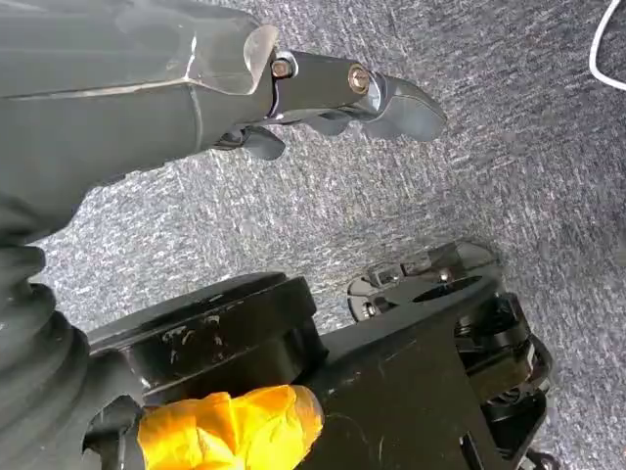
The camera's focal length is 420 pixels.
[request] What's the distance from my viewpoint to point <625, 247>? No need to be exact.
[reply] 44 centimetres.
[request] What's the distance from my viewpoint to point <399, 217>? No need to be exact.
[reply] 56 centimetres.
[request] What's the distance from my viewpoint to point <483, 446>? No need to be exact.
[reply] 16 centimetres.
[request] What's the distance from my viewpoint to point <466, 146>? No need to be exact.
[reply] 51 centimetres.
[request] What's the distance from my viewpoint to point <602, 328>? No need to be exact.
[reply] 46 centimetres.
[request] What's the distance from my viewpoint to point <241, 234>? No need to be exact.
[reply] 67 centimetres.
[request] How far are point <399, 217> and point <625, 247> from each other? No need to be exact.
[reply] 26 centimetres.
